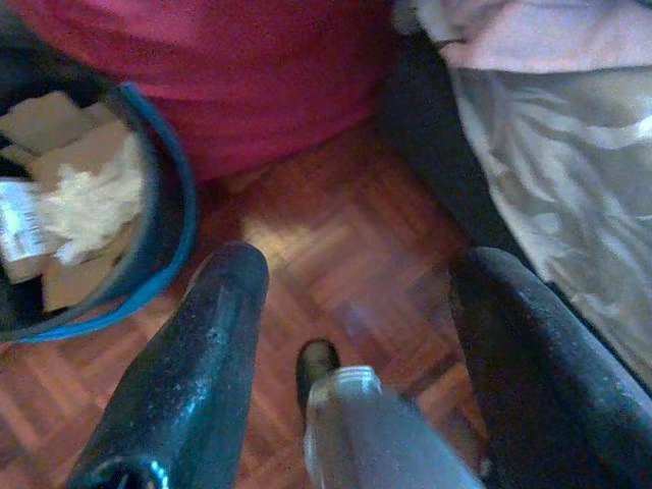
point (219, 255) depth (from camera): 3.5 in
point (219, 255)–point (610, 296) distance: 18.9 in
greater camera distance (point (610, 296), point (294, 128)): point (294, 128)
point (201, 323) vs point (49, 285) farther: point (49, 285)
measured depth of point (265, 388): 25.0 in
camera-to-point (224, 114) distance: 17.0 in
